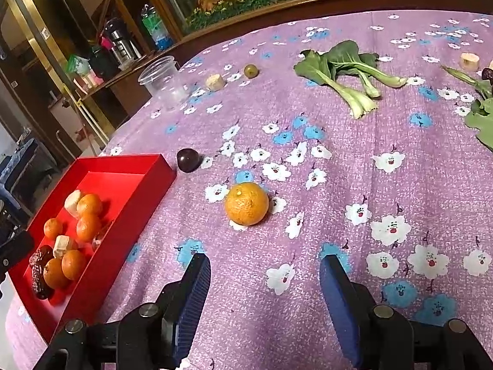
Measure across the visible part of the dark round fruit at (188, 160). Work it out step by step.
Real size ≈ 3.0 cm
Edges: (176, 154), (200, 166)
Size in pixels = √((200 - 176)² + (166 - 154)²) = 27 px
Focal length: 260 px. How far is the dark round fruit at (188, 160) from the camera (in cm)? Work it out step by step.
Depth = focal length × real size / size in pixels = 260 × 3.0 / 27 = 28.9 cm
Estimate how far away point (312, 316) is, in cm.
14.0
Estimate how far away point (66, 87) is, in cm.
154.7
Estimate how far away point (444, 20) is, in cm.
35.9
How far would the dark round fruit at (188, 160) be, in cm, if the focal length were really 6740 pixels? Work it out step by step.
Depth = focal length × real size / size in pixels = 6740 × 3.0 / 27 = 748.9 cm
